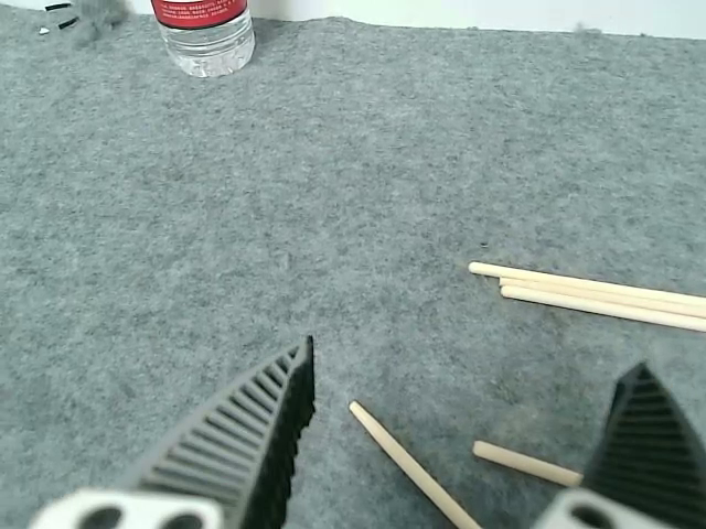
Question: please estimate depth for the point at column 132, row 227
Use a full sentence.
Answer: The camera sees the point at column 132, row 227 at a depth of 23.4 cm.

Question: How distant is the point at column 437, row 162 from the point at column 132, row 227? Use a full sentence.
Answer: Measured in 3D, the distance from the point at column 132, row 227 to the point at column 437, row 162 is 15.0 cm.

Question: Estimate the distance from the camera to the point at column 275, row 92. Use a full sentence.
Answer: The picture puts the point at column 275, row 92 at a depth of 29.4 cm.

Question: Please tell me the depth of the point at column 19, row 418 as seen from the camera. Use a full sentence.
Answer: Seen from the camera, the point at column 19, row 418 lies at a depth of 18.5 cm.

